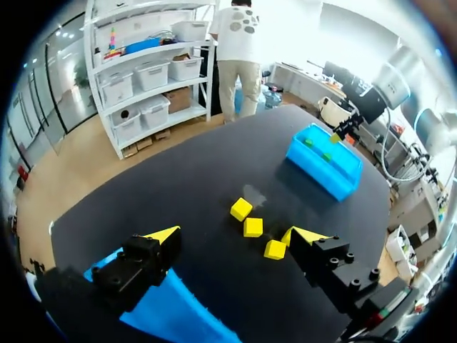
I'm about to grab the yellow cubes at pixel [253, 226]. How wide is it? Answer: The yellow cubes at pixel [253, 226]: about 3.4 centimeters.
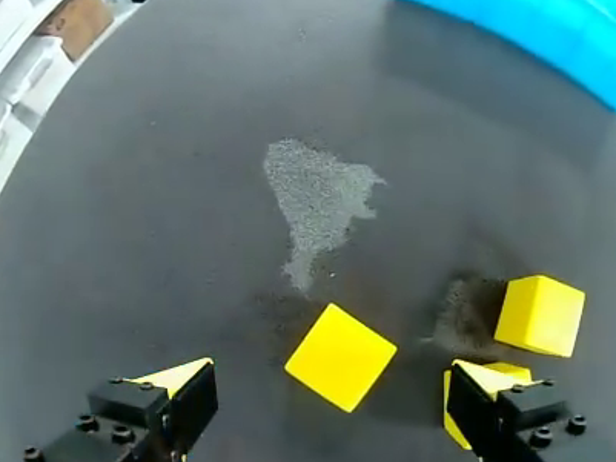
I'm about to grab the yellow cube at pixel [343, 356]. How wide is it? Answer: The yellow cube at pixel [343, 356]: about 3.1 centimeters.
